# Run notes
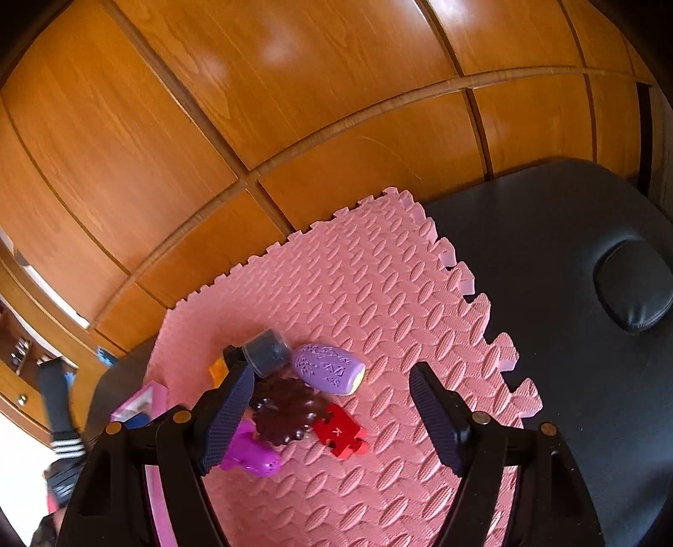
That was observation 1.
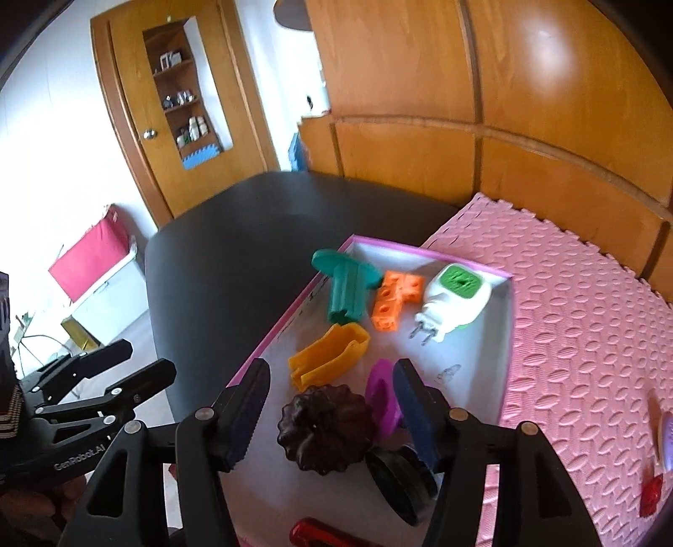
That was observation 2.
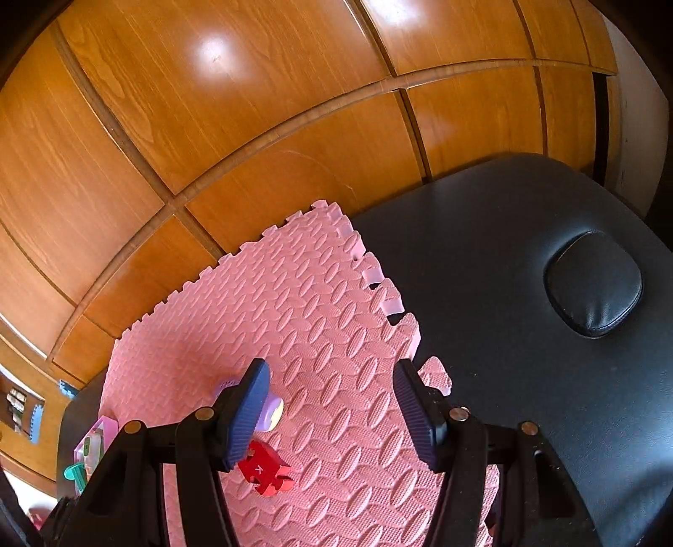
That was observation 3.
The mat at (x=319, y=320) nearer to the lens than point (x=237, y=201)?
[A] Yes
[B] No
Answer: [A]
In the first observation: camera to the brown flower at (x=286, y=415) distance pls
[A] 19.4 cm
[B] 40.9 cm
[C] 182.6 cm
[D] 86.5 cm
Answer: [A]
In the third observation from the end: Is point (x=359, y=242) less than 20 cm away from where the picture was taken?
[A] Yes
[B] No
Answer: [B]
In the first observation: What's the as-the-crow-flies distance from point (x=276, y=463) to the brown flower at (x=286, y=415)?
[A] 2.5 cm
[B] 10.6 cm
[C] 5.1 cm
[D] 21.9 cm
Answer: [C]
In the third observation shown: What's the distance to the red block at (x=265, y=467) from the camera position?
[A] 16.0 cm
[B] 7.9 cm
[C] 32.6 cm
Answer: [A]
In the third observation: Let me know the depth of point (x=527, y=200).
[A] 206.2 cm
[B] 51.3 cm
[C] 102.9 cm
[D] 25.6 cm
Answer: [D]
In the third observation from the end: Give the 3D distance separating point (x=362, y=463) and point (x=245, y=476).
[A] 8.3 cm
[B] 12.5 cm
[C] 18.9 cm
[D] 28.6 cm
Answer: [B]
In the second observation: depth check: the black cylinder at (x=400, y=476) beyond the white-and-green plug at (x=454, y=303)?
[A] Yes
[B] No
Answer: [B]
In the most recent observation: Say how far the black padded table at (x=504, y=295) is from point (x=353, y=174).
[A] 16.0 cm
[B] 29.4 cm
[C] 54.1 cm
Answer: [B]
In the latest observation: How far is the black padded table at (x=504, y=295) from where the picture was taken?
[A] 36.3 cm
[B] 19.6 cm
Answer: [B]
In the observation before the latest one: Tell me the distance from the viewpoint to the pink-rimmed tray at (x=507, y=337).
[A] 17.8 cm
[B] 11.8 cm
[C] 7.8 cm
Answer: [A]
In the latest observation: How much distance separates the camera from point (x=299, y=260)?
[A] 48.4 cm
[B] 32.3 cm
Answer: [B]
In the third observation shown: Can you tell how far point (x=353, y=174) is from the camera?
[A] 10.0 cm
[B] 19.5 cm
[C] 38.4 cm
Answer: [C]
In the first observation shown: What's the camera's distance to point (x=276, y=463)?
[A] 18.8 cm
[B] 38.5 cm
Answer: [A]
